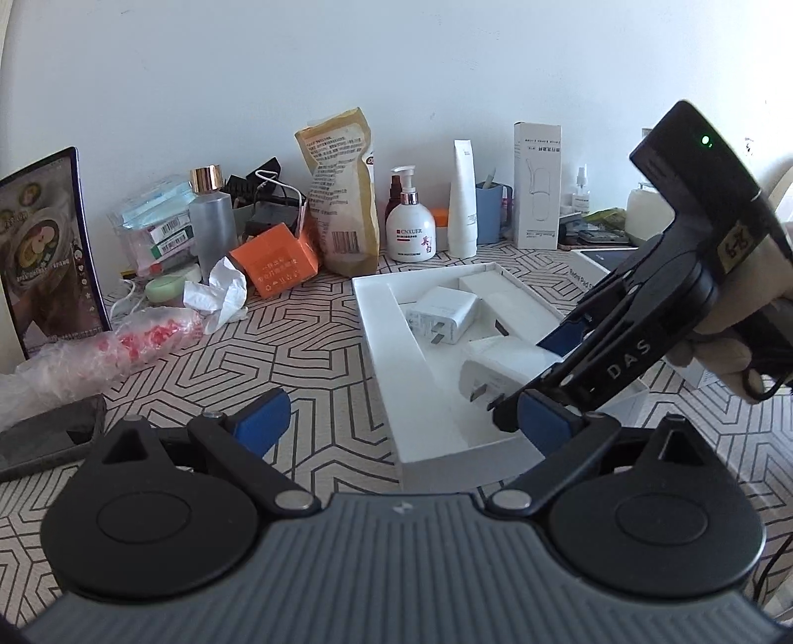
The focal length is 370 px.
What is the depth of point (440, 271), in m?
0.421
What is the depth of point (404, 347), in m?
0.289
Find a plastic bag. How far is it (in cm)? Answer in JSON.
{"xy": [149, 338], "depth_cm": 31.6}
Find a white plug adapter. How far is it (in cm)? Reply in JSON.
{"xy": [444, 314], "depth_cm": 34.0}
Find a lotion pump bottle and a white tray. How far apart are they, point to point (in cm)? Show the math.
Lotion pump bottle: at (409, 224), depth: about 53.7 cm
White tray: at (450, 446), depth: about 18.4 cm
Gap in the image plane: about 19.5 cm
Depth gap = 53.7 - 18.4 = 35.3 cm
Straight-line distance = sqrt(gap in the image plane^2 + depth gap^2) = sqrt(19.5^2 + 35.3^2) = 40.3 cm
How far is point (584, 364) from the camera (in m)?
0.149
